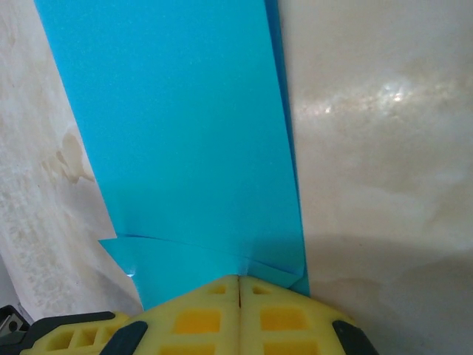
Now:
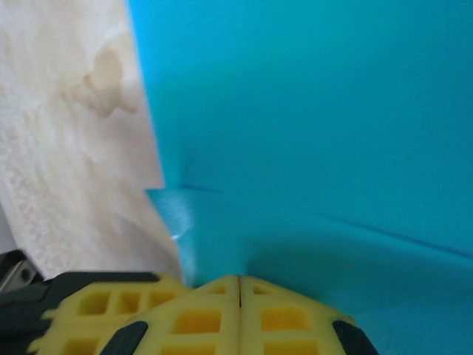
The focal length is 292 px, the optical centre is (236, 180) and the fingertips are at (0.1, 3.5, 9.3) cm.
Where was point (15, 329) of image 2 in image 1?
out of view
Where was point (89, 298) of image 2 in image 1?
[57, 337]
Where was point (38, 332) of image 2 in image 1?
out of view
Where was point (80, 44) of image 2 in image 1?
[52, 128]
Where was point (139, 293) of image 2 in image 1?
[96, 329]
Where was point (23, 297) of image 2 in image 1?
[8, 341]
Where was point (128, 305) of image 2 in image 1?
[88, 339]
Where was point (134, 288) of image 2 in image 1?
[93, 326]
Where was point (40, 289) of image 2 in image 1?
[20, 334]
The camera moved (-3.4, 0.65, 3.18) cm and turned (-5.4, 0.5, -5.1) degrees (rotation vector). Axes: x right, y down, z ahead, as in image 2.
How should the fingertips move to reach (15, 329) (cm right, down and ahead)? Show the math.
In image 1: out of view, so can't triangulate
Depth ≈ 9.2 cm
Right of the camera = (x - centre x) * depth / focal length = (15 - 236) * 9.2 / 292 = -7.0 cm
Down from the camera = (y - centre y) * depth / focal length = (329 - 180) * 9.2 / 292 = 4.7 cm
From the fingertips = (right, down, depth) - fingertips = (-7.0, 4.7, 9.2) - (0.1, 3.5, 9.3) = (-7.1, 1.2, -0.1) cm
Between the fingers? no
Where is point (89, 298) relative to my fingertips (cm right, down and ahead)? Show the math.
In image 1: (57, 337)
Lens distortion: small
Without the rotation = (57, 337) rotated by (5.4, -0.5, 5.1) degrees = (49, 288)
Shift in x = 49 - 89 = -40 px
Pixels from centre = 49 - 236 = -187 px
Depth = (focal length * move right - pixels from centre * move ahead) / shift = (292 * (-3.4) - (-187) * 3.18) / (-40) = (-992.8 - (-594.66)) / (-40) = -398.14 / (-40) = 10.0 cm
Right of the camera = (x - centre x) * depth / focal length = (89 - 236) * 10.0 / 292 = -5.0 cm
Down from the camera = (y - centre y) * depth / focal length = (298 - 180) * 10.0 / 292 = 4.0 cm
From the fingertips = (right, down, depth) - fingertips = (-5.0, 4.0, 10.0) - (0.1, 3.5, 9.3) = (-5.1, 0.5, 0.7) cm
Between the fingers? no
